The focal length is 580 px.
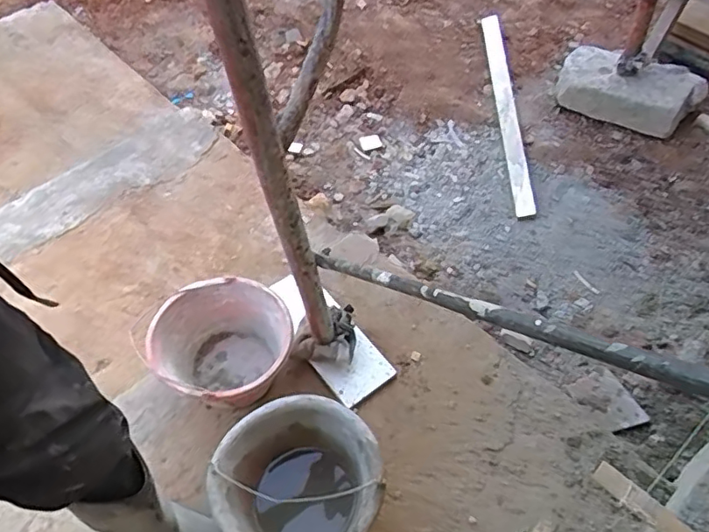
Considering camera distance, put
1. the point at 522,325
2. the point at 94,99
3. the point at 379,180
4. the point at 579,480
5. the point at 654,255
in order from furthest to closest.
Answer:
the point at 94,99 > the point at 379,180 > the point at 654,255 > the point at 579,480 > the point at 522,325

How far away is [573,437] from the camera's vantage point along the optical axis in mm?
1041

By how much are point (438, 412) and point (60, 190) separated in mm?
1184

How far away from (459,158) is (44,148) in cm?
132.2

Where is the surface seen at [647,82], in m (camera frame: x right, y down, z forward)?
(0.807, -0.505, 1.564)

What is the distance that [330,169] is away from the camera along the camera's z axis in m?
1.786

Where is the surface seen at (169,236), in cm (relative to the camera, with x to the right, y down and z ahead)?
(-47.8, -7.6, 150.6)

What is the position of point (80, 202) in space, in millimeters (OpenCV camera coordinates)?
(-732, -170, 1566)

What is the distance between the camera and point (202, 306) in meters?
1.115

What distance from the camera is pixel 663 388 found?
3.787ft

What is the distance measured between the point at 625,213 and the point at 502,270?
37.8 cm

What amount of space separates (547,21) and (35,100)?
5.843ft

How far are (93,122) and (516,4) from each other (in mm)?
1524

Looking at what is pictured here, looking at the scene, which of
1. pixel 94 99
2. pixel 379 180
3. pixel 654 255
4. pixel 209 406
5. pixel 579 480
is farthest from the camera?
pixel 94 99

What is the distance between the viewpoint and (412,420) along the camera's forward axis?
1.095 metres

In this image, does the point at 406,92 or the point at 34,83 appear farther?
the point at 34,83

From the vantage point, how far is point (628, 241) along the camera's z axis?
1.471 metres

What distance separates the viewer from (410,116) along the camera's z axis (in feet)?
6.054

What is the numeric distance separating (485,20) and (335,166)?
749mm

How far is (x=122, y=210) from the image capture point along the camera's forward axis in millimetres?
1549

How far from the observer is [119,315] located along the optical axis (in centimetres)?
133.7

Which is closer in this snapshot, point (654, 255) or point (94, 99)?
point (654, 255)
